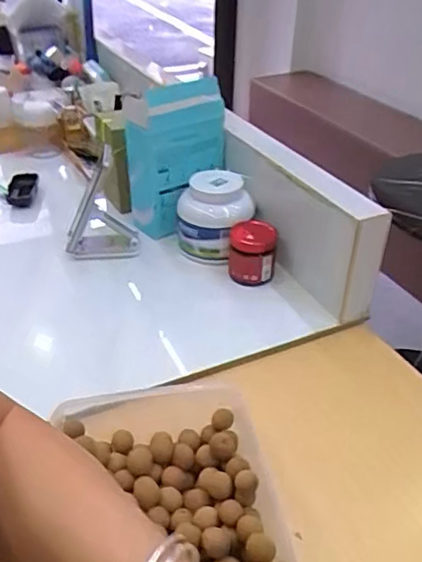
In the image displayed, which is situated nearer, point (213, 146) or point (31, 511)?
point (31, 511)

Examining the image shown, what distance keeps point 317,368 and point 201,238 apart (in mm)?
268

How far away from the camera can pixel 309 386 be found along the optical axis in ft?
2.249

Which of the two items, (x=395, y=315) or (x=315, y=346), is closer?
(x=315, y=346)

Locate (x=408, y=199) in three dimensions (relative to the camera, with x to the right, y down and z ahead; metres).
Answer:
(0.520, -0.215, 1.444)

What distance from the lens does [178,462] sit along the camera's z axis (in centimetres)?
53.9

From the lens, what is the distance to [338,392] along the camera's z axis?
0.676 m

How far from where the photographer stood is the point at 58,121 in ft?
3.834

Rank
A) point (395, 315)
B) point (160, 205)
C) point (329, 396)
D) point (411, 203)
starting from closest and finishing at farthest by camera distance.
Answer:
point (329, 396)
point (160, 205)
point (411, 203)
point (395, 315)

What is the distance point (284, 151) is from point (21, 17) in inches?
40.25

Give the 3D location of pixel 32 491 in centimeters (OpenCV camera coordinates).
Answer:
(-10.1, 11.9, 30.7)

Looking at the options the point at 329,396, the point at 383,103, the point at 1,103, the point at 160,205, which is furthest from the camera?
the point at 383,103

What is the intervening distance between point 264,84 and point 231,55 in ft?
0.607

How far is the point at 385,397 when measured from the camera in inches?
26.33

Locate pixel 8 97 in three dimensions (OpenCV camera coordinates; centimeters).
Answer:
(-43.0, -39.1, 116.7)

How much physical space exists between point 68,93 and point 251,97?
4.885 ft

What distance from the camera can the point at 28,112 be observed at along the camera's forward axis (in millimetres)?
1191

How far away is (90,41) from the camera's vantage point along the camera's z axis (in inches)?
51.89

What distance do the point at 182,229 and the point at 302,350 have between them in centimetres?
27.4

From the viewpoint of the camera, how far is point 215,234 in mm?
824

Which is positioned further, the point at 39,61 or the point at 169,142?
the point at 39,61

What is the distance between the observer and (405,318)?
1747 mm

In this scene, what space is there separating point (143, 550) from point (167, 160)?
664 millimetres
